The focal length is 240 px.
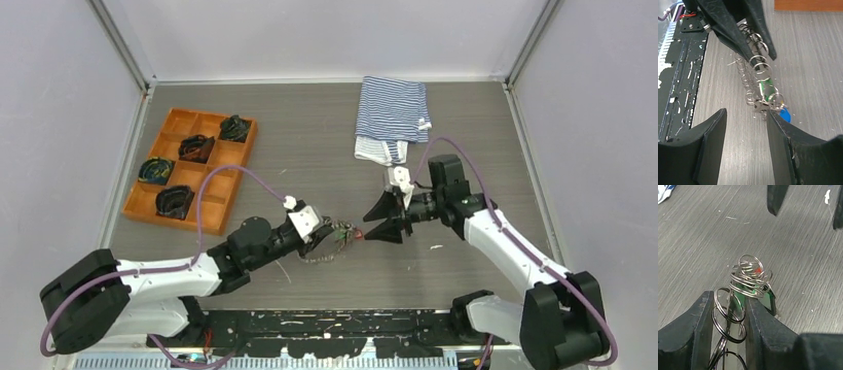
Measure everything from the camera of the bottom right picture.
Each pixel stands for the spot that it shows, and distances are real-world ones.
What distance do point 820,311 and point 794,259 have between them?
0.075 m

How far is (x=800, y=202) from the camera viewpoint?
36.6 cm

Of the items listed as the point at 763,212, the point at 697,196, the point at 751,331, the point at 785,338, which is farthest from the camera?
the point at 697,196

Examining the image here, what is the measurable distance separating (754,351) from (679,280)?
239mm

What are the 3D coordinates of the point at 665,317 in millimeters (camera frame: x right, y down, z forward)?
(-104, 49, 284)

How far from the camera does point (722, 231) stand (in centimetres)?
34.6

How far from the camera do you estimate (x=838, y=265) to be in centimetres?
30.8

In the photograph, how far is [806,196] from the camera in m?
0.372

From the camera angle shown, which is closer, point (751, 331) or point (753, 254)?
point (751, 331)

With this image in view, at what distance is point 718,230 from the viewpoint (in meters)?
0.347

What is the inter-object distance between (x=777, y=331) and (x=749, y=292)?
5.6 cm

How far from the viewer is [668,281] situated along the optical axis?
0.309 m

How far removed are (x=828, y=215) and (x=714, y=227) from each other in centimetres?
16.7

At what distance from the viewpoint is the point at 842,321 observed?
0.273m

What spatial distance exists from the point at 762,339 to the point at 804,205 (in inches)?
12.69

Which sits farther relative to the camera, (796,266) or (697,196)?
(697,196)

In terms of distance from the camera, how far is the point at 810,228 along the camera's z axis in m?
0.340

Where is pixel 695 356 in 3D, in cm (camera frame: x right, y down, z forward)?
(-1.9, 2.7, 8.2)

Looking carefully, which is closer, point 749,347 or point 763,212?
point 749,347

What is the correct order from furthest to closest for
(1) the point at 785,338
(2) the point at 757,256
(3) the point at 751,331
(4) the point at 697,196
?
(4) the point at 697,196 > (2) the point at 757,256 > (3) the point at 751,331 > (1) the point at 785,338

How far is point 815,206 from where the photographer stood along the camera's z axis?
0.360 m

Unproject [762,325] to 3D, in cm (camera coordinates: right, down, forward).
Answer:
(0.4, 1.8, 9.2)

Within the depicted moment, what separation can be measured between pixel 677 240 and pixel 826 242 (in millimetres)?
211
